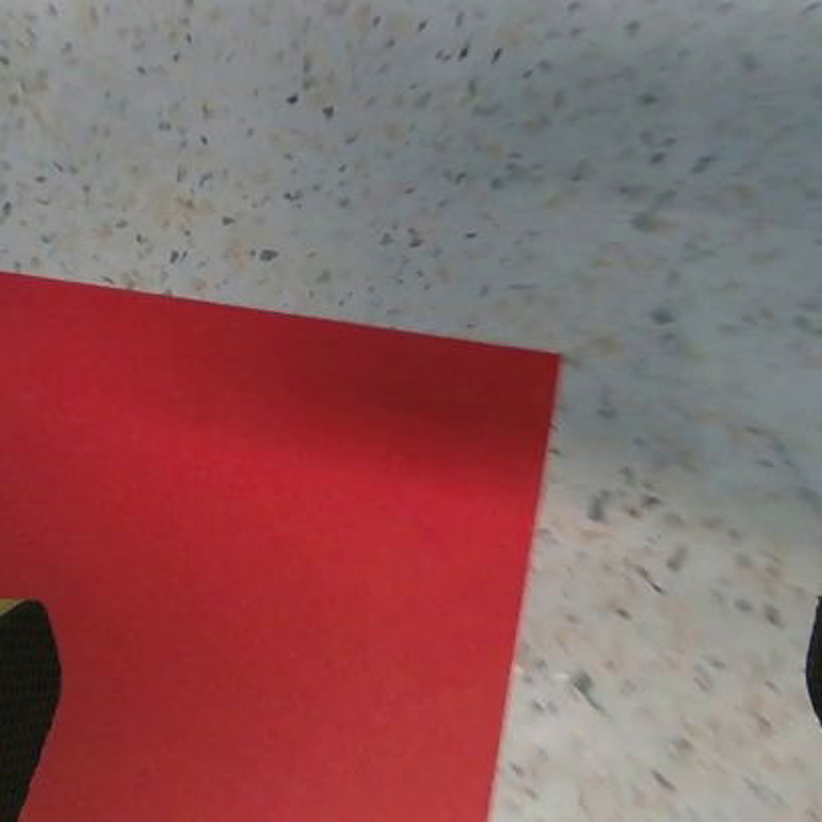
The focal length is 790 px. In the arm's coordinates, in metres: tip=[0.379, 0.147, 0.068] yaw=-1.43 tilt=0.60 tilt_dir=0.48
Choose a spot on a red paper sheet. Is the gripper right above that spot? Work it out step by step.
Red paper sheet: pixel (264, 514)
Where the gripper would land: (497, 562)
Error right in the image ≈ -0.046 m
Error up in the image ≈ 0.008 m
Image right, in the arm's axes = (cos(yaw), sin(yaw)) = (cos(-1.43), sin(-1.43)) = (0.140, -0.990)
Image up, in the arm's axes = (-sin(yaw), cos(yaw)) = (0.990, 0.140)
Move = error right * image right + error up * image up = -0.046 * (0.140, -0.990) + 0.008 * (0.990, 0.140) = (0.001, 0.047) m
New position = tip + move = (0.379, 0.147) + (0.001, 0.047) = (0.380, 0.194) m
Distance to move = sqrt(0.001^2 + 0.047^2) = 0.047 m
Lined up (within 0.02 m)? 0.047 >= 0.02, so no
